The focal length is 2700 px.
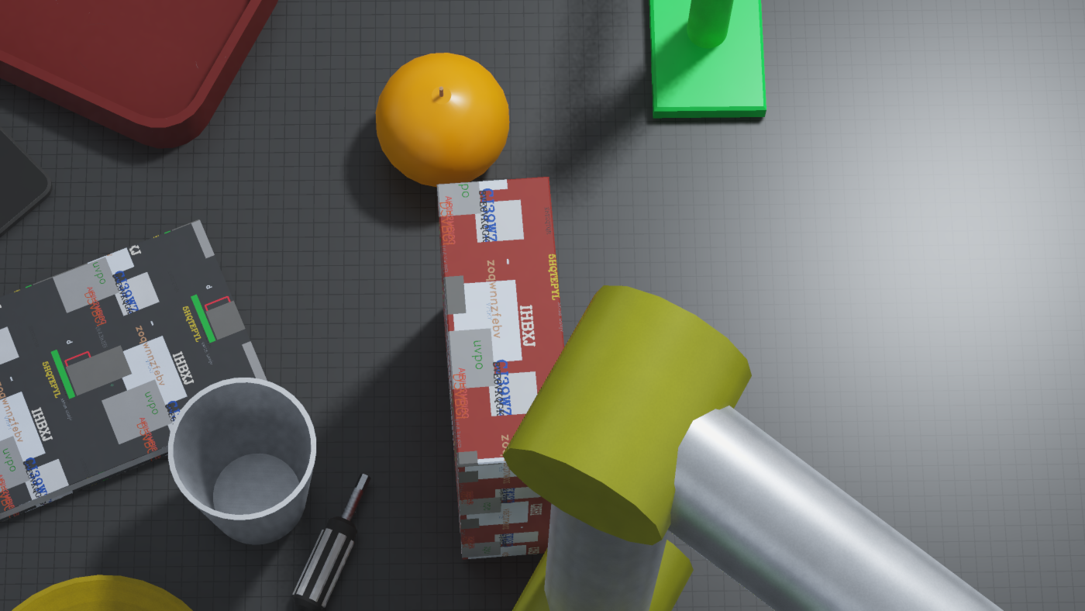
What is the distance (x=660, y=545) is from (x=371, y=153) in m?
0.509

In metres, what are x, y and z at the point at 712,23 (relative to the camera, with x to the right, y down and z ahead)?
(0.107, -0.177, 1.696)

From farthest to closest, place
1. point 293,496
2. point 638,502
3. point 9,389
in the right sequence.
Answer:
point 9,389 → point 293,496 → point 638,502

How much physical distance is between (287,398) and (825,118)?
16.24 inches

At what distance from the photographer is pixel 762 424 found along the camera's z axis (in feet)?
5.461

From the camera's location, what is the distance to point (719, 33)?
5.623 feet

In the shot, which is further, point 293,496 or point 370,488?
point 370,488

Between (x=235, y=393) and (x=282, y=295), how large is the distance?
5.23 inches

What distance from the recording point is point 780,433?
1.663m

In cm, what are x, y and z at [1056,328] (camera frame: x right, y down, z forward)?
(32.2, 1.4, 168.9)

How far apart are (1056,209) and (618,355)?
26.55 inches

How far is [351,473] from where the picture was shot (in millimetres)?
1650

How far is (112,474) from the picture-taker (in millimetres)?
1646

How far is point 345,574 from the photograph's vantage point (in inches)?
64.11

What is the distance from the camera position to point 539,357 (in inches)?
57.39

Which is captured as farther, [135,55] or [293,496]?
[135,55]

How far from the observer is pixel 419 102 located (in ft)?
5.412
